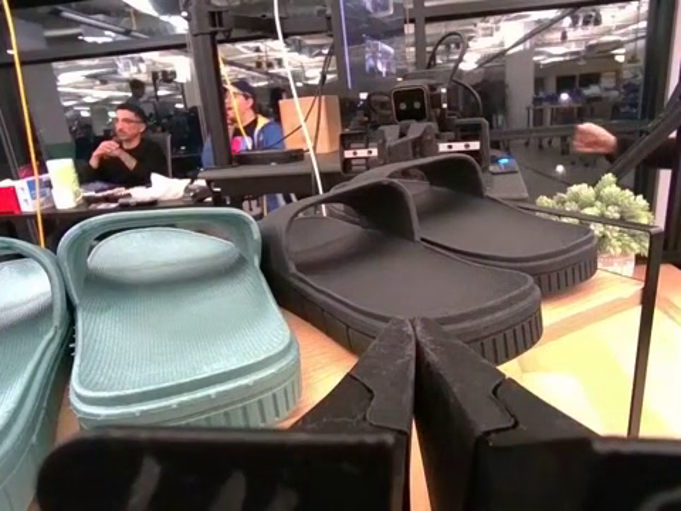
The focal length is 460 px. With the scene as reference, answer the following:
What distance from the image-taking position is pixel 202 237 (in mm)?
313

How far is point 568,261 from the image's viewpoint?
0.827 ft

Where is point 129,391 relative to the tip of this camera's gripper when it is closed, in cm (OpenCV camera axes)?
(-8.9, 2.8, 5.5)

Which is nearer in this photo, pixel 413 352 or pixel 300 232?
pixel 413 352

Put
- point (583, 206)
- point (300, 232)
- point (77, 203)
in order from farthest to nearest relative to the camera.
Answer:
point (77, 203) > point (583, 206) > point (300, 232)

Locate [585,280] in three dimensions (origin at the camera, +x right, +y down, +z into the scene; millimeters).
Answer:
(142, 14, 260)

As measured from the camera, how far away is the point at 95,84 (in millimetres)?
3372

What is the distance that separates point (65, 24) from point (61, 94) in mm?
507

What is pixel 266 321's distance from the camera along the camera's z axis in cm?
22.1

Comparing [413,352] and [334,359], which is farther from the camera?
[334,359]

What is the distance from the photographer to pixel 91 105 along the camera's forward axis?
340.4 cm

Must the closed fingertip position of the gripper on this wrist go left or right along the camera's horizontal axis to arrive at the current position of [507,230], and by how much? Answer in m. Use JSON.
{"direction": "right", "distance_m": 0.094}

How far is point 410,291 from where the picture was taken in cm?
23.0

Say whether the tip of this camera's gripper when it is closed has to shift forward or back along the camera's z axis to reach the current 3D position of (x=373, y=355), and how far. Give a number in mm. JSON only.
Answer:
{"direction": "back", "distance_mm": 26}

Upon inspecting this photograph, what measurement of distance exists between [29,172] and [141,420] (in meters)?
2.625

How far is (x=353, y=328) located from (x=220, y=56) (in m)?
1.175

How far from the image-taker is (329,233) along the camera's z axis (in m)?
0.344

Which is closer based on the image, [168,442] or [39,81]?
[168,442]

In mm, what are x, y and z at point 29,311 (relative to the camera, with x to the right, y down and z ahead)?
(-167, 30, 251)

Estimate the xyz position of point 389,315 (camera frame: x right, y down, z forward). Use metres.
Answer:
(0.022, 0.027, 0.208)

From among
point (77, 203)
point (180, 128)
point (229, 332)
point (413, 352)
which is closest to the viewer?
point (413, 352)

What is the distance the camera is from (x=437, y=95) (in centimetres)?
56.7

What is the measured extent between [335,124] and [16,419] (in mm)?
1330

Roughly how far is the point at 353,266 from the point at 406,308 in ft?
0.245

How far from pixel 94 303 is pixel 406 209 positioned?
0.196 metres

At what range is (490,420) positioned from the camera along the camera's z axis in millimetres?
60

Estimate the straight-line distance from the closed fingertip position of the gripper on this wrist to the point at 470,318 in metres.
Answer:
0.077
